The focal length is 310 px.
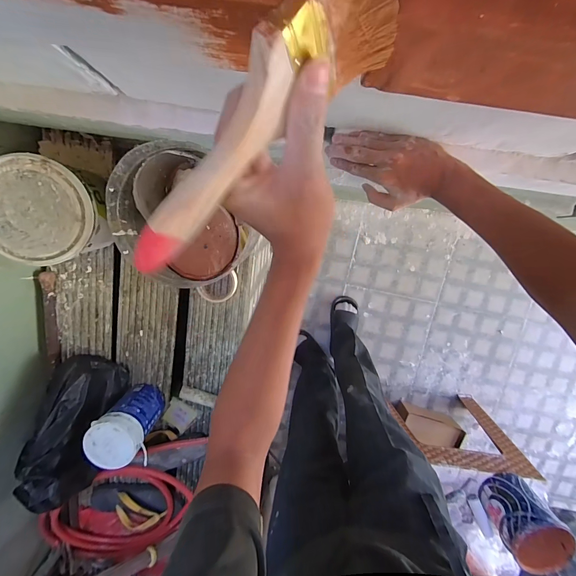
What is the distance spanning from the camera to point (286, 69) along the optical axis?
0.469 feet

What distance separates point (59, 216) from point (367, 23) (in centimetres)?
54.3

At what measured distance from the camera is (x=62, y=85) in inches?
15.60

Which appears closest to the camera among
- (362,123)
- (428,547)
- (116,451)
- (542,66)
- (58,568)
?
(542,66)

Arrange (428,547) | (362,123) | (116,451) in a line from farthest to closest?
(116,451) > (428,547) > (362,123)

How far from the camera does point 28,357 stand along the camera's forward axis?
2.248 ft

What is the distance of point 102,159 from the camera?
2.164 ft

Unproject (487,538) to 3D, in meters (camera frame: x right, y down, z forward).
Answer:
(0.562, 0.698, 0.880)

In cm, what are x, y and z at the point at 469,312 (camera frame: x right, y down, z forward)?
(74.6, 9.6, 124.9)

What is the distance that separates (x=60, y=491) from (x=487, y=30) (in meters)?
0.945

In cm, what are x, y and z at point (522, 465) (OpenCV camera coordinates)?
(72.2, 54.2, 95.2)

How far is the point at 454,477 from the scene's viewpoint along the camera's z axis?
91.0cm

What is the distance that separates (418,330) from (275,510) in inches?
35.98

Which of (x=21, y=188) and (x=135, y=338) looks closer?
(x=21, y=188)

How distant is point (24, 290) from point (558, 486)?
2041 mm

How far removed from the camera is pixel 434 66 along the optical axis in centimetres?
18.5

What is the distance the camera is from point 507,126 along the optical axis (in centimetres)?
32.4

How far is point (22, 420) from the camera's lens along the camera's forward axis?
0.687m

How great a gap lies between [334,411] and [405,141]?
845 millimetres

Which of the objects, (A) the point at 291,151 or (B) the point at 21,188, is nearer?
(A) the point at 291,151

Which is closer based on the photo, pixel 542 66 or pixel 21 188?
pixel 542 66

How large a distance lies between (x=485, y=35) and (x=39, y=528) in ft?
3.904

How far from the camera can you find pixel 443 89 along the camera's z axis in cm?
20.7
